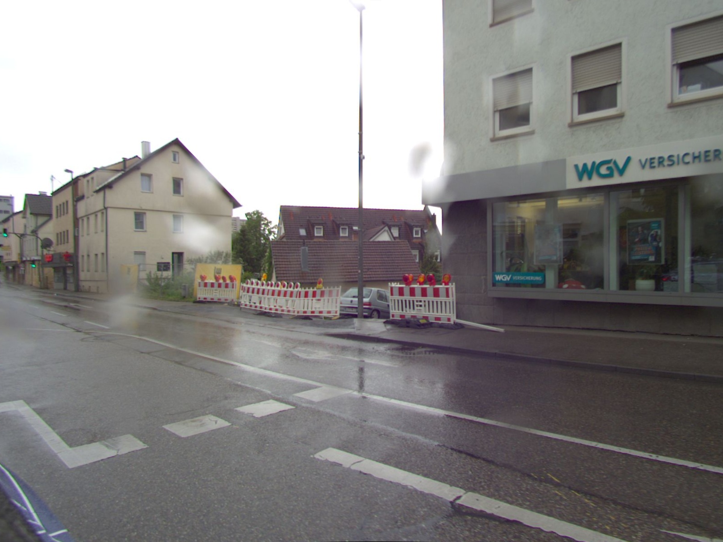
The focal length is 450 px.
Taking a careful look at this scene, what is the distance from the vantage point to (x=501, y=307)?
11.0 m

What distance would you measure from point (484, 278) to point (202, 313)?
50.6 ft

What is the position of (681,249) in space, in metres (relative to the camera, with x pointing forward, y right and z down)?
(8.38, 6.12, -0.41)

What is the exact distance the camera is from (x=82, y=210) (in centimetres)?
3855

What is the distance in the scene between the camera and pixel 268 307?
17990mm

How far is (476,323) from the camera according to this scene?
11456mm

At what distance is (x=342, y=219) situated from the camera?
52.4m

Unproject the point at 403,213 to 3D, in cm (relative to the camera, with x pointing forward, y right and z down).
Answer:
(5587, 529, -696)

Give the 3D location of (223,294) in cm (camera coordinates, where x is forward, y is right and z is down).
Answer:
(2200, -665, 109)

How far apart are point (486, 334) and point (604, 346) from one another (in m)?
2.54

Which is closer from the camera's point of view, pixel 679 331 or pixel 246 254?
pixel 679 331

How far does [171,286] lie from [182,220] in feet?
30.2

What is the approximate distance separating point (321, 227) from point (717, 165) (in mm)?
42996

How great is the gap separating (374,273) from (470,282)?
870 inches

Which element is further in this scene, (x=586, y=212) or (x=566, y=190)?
(x=586, y=212)

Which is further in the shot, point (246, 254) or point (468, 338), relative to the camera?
point (246, 254)

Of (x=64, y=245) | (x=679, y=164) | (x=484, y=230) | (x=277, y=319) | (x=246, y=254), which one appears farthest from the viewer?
(x=246, y=254)

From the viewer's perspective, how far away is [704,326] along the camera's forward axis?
27.4 feet

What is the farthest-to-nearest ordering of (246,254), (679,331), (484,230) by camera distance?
1. (246,254)
2. (484,230)
3. (679,331)

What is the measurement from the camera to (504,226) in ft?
36.7

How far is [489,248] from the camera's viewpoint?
11259 millimetres

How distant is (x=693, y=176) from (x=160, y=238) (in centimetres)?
3490

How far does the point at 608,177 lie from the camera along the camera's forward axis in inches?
349
